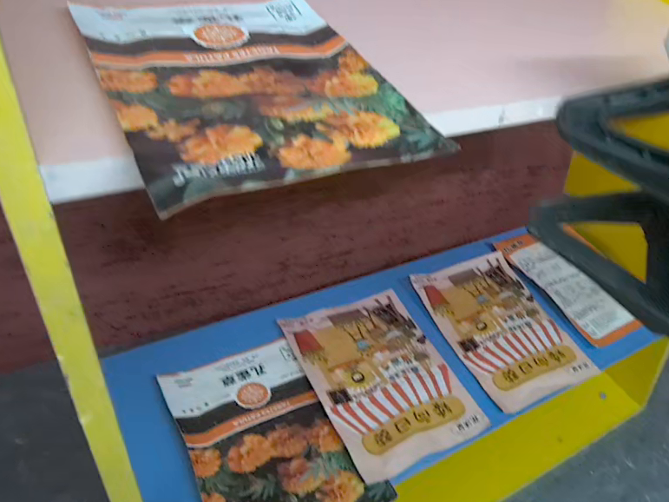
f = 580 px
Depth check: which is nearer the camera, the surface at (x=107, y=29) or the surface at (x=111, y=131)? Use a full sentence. Between the surface at (x=107, y=29) and the surface at (x=111, y=131), the lens is nearest to the surface at (x=111, y=131).
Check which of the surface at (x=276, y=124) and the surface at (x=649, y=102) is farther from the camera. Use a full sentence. Between the surface at (x=276, y=124) and the surface at (x=649, y=102), the more distant from the lens is the surface at (x=276, y=124).
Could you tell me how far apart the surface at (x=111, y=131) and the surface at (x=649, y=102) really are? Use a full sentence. The distance separating the surface at (x=111, y=131) and the surface at (x=649, y=102) is roughly 191 mm.
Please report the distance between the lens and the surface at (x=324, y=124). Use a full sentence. In this image, the depth of the surface at (x=324, y=124) is roughly 243 mm.
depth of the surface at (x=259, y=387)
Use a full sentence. The surface at (x=259, y=387) lies at roughly 492 mm from the camera.
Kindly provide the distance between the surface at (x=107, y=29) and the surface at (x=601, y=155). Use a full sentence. The surface at (x=107, y=29) and the surface at (x=601, y=155) sit about 233 mm from each other.
